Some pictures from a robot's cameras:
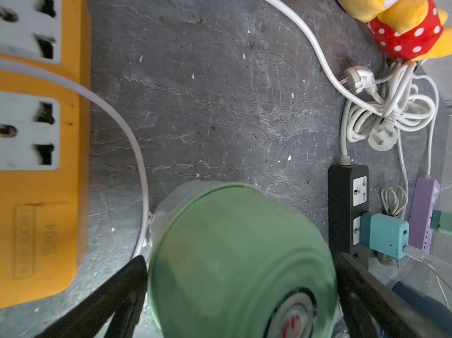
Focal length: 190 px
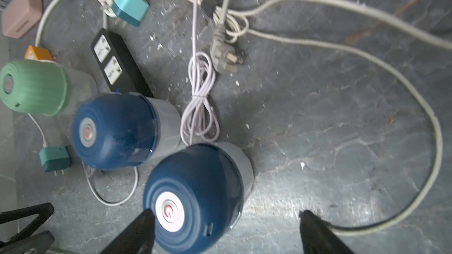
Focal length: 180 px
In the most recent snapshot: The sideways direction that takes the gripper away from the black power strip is right.
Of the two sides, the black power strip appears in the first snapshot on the right.
